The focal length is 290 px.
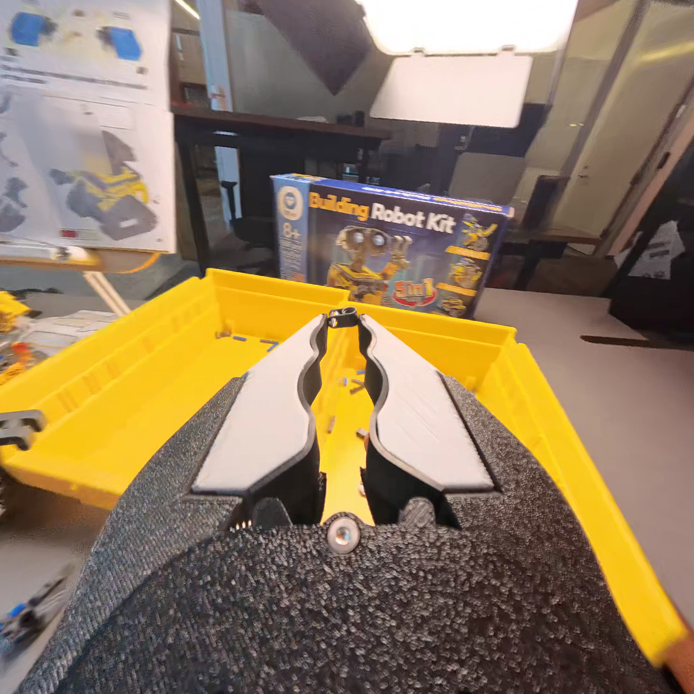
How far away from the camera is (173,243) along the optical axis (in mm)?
287

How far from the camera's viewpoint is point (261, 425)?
7.7 centimetres

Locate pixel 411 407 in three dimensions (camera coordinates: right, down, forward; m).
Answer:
(0.018, 0.017, 0.083)

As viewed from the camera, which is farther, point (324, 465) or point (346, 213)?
point (346, 213)

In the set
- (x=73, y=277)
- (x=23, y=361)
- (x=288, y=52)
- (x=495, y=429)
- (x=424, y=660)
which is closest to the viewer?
(x=424, y=660)

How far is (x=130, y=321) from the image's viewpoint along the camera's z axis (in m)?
0.310

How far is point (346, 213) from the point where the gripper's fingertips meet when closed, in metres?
0.286

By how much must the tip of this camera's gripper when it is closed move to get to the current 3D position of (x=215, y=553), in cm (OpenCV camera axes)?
(-2.2, 4.9, -10.4)

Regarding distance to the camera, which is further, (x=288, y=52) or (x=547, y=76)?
(x=288, y=52)

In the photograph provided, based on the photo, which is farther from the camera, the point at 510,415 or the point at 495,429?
the point at 510,415

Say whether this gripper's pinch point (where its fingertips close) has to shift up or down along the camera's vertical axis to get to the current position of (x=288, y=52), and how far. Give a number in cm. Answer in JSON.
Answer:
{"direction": "up", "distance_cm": 271.9}

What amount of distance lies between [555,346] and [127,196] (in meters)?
0.535

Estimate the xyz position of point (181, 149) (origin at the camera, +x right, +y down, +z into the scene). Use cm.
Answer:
(-93.7, -111.7, 164.9)

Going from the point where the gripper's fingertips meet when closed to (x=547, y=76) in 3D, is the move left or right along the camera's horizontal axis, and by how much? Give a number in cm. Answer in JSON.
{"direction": "right", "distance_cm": 21.0}

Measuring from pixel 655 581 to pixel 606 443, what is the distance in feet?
0.537

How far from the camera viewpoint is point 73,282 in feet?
5.550

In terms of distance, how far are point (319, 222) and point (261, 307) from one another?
15.0 cm

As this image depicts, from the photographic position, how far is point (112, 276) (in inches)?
84.00

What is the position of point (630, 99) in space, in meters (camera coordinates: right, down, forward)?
(2.967, -2.585, 3.047)

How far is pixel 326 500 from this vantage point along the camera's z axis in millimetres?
266

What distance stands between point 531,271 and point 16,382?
7.247ft

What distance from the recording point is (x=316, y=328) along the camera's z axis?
4.73 inches

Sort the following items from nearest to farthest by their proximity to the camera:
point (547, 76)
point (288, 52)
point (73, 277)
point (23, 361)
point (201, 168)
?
point (23, 361) < point (547, 76) < point (73, 277) < point (288, 52) < point (201, 168)

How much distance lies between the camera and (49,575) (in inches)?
8.21

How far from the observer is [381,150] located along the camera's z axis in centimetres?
150.7

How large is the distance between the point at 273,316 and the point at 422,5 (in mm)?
378

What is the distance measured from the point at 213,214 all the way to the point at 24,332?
3.572 metres
